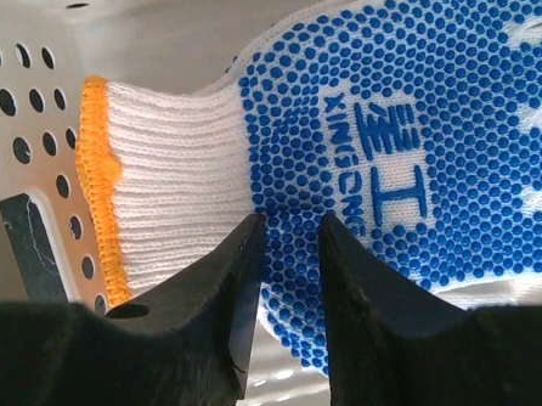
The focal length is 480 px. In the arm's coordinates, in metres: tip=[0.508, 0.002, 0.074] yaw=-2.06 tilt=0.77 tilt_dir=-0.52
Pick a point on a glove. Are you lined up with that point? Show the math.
Glove: pixel (489, 137)
Where the gripper would land if it went straight down: (291, 223)
Offset right in the picture ≈ 0.062 m
Offset up in the picture ≈ 0.028 m
Picture right, in the arm's axes = (cos(yaw), sin(yaw)) = (cos(-2.06), sin(-2.06)) = (-0.470, -0.883)
Picture up, in the arm's axes = (-sin(yaw), cos(yaw)) = (0.883, -0.470)
Move = offset right · picture right + offset up · picture up = 0.062 · (-0.470, -0.883) + 0.028 · (0.883, -0.470) = (-0.004, -0.068) m
Target = tip + move = (0.508, 0.002) + (-0.004, -0.068) = (0.504, -0.066) m
Distance to move = √((-0.004)² + (-0.068)²) = 0.068 m
Lined up (within 0.02 m)? 0.068 ≥ 0.02, so no
